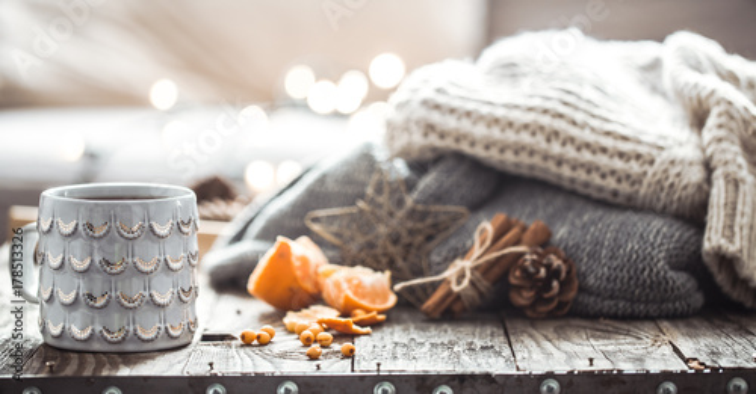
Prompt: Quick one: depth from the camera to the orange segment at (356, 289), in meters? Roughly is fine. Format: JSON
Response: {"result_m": 0.69}

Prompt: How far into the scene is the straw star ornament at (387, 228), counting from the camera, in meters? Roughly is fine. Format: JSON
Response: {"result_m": 0.74}

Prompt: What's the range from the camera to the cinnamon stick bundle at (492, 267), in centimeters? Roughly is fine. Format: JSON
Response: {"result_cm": 70}

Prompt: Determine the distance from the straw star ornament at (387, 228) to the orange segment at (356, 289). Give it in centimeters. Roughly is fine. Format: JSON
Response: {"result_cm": 7}

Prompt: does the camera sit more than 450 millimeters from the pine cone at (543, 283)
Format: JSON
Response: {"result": true}

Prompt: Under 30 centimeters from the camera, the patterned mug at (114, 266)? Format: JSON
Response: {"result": false}

